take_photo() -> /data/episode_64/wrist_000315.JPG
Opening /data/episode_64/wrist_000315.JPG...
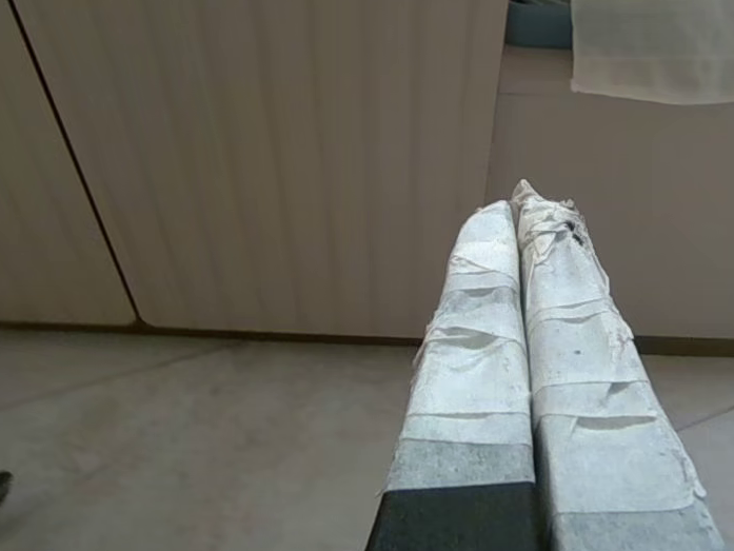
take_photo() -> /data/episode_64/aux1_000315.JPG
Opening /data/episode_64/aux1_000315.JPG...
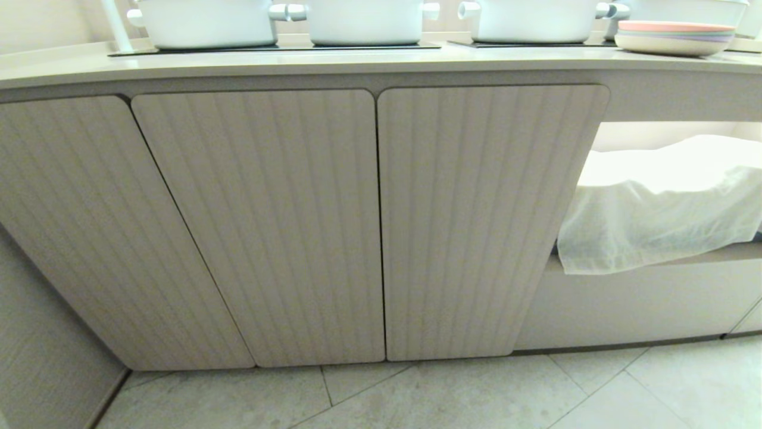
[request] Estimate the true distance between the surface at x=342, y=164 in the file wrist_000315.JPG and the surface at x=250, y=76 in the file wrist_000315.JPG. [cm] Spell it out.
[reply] Twelve centimetres.
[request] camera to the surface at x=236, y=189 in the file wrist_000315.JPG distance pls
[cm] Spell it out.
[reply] Seventy-two centimetres.
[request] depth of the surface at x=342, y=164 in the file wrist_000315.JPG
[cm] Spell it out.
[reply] Sixty-nine centimetres.
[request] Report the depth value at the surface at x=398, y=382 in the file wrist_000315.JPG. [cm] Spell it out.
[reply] Eighty-nine centimetres.
